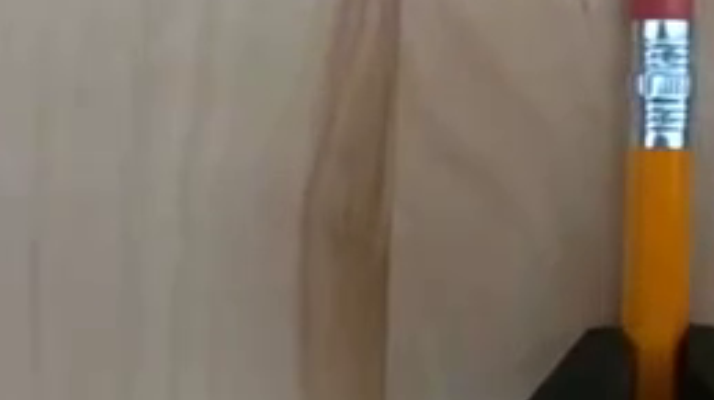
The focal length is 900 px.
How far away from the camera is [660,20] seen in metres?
0.09

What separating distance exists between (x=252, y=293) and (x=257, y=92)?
2.2 cm

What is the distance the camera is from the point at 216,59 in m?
0.10

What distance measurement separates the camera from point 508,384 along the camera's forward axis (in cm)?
9.9

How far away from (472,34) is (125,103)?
36mm

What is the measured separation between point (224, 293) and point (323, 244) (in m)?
0.01

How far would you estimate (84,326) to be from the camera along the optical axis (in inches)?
4.07

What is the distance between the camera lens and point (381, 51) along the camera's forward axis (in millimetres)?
96

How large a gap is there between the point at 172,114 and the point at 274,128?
0.033 ft

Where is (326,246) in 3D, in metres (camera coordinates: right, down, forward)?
(-0.003, 0.005, 0.100)

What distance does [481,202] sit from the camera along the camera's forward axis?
0.310 ft

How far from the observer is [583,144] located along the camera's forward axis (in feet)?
0.31

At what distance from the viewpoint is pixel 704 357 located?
8.7cm

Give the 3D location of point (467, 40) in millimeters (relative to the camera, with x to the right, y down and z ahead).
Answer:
(12, -17, 95)

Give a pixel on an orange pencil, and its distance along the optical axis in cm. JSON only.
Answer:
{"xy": [660, 183], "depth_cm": 8.9}
